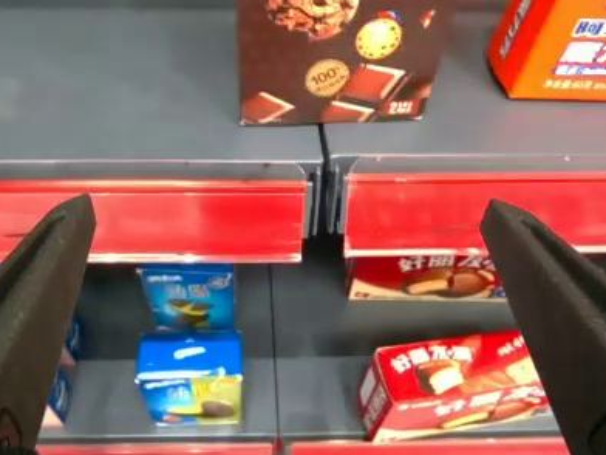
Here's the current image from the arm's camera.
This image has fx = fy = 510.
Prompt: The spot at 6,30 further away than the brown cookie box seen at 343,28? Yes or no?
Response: Yes

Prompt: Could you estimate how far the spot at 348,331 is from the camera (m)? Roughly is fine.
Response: 0.58

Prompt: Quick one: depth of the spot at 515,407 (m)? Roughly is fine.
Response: 0.49

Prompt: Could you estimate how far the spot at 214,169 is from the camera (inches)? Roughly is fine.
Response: 9

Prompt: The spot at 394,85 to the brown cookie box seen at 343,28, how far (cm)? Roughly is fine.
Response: 4

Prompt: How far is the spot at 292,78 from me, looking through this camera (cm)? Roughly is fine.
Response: 22

